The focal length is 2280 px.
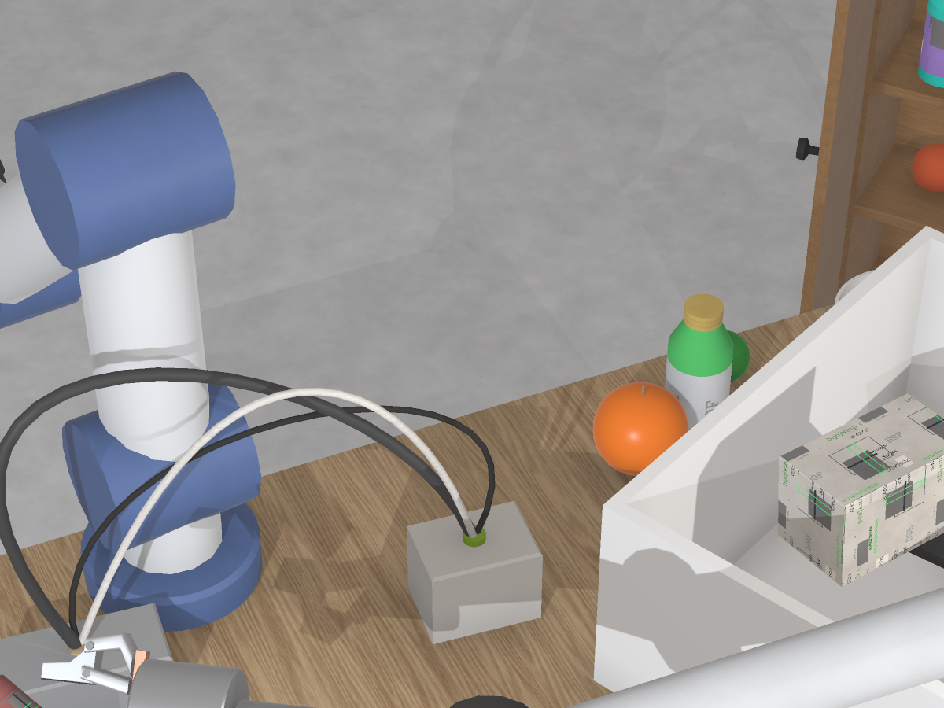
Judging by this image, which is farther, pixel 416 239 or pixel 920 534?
pixel 416 239

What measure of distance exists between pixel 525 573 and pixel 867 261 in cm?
177.6

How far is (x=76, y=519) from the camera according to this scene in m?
2.936

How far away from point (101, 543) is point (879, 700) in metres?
0.582

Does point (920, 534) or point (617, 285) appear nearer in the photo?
point (920, 534)

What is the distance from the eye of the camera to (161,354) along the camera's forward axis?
4.941ft

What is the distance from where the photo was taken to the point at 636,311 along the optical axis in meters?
3.263

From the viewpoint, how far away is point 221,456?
1580 millimetres

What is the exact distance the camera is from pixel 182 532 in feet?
5.284

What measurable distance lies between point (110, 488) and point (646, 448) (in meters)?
0.414

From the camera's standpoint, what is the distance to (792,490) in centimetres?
153.8

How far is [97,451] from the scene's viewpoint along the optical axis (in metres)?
1.552

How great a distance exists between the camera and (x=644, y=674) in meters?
1.557

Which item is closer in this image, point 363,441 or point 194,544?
point 194,544

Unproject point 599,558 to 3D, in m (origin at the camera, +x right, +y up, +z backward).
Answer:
(0.094, -0.152, -1.694)

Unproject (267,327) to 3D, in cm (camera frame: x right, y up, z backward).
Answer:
(-29.1, 3.7, -323.4)

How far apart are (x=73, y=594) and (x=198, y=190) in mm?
300
